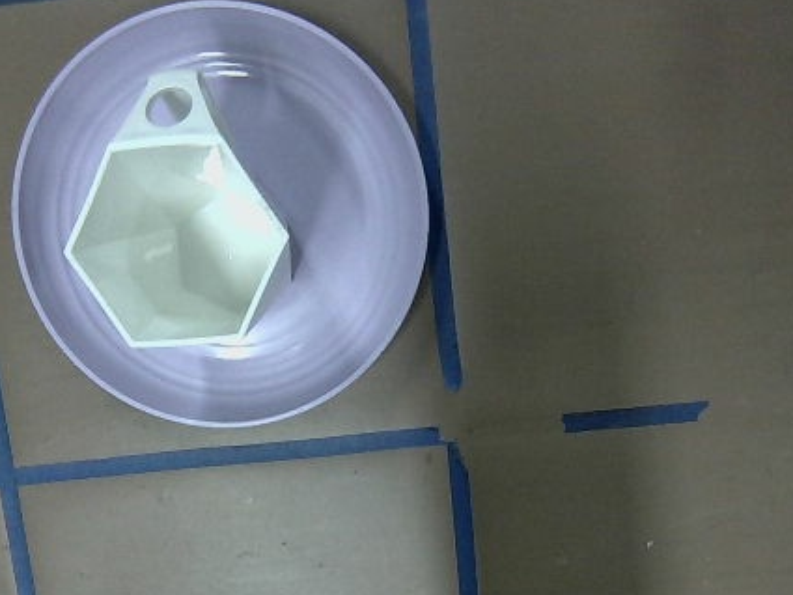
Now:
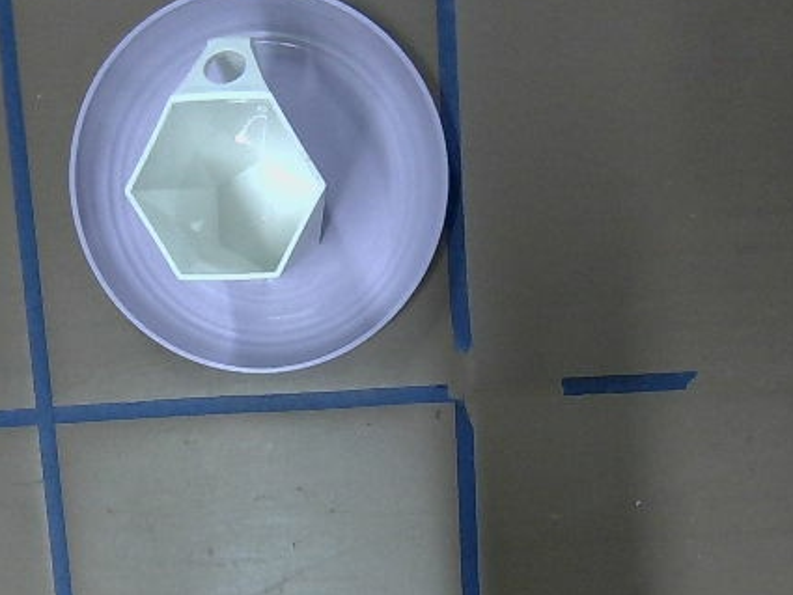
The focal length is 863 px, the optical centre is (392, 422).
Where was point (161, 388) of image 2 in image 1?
[129, 444]
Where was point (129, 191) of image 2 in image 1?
[69, 252]
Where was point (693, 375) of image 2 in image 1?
[704, 405]
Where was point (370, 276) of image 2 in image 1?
[349, 315]
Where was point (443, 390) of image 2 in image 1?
[434, 433]
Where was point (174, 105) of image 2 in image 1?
[113, 154]
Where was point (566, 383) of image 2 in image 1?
[567, 419]
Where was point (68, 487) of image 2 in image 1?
[36, 553]
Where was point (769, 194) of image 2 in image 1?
[782, 206]
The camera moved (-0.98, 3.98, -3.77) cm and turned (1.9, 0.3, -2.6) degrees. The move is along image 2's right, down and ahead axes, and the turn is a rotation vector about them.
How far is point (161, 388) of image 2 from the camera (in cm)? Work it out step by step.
Same point in image 1: (129, 444)
Lens distortion: small
With the camera's turn undone = (129, 444) rotated by (-1.9, -0.3, 2.6) degrees = (122, 461)
Shift in y = 461 − 388 = 73 px
Pixels from centre = 461 − 422 = 39 px
Depth = (focal length × move down − pixels from centre × move ahead) / shift = (863 × 3.98 − 39 × (-3.77)) / 73 = (3434.74 − (-147.03)) / 73 = 3581.77 / 73 = 49.1 cm
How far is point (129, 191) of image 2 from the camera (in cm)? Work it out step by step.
Same point in image 1: (69, 252)
Lens distortion: small
With the camera's turn undone = (69, 252) rotated by (-1.9, -0.3, 2.6) degrees = (73, 267)
Shift in y = 267 − 191 = 76 px
Pixels from centre = 267 − 422 = -155 px
Depth = (focal length × move down − pixels from centre × move ahead) / shift = (863 × 3.98 − (-155) × (-3.77)) / 76 = (3434.74 − 584.35) / 76 = 2850.39 / 76 = 37.5 cm
